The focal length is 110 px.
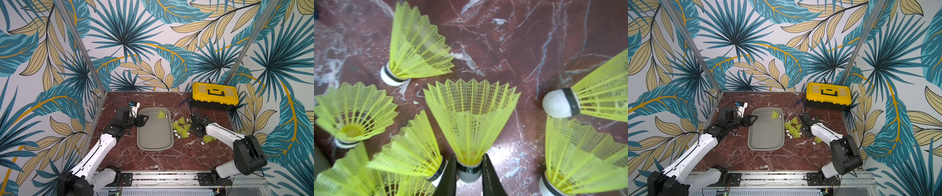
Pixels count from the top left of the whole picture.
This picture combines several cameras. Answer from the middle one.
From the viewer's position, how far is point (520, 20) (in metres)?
0.123

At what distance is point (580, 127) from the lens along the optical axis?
4.63 inches

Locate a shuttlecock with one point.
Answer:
(470, 122)

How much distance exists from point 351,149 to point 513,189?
0.196 meters

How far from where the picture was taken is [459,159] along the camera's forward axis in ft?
0.263

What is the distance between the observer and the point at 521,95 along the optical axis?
126 mm

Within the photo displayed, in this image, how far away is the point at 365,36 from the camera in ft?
0.490

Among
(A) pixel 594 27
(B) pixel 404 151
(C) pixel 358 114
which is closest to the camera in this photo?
(B) pixel 404 151

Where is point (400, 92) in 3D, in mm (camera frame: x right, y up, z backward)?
(-89, 5, -146)

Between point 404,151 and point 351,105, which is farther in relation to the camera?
point 351,105

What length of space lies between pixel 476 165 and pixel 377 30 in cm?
19.3

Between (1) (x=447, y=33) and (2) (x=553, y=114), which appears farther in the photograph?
(1) (x=447, y=33)

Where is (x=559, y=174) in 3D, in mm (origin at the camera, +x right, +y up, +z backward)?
(80, -64, -96)

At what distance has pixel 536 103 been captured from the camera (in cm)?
12.5

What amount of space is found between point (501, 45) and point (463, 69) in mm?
51

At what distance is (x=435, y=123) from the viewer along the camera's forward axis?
14.2 centimetres

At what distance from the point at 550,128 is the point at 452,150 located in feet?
0.361

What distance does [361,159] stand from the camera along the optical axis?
0.447ft
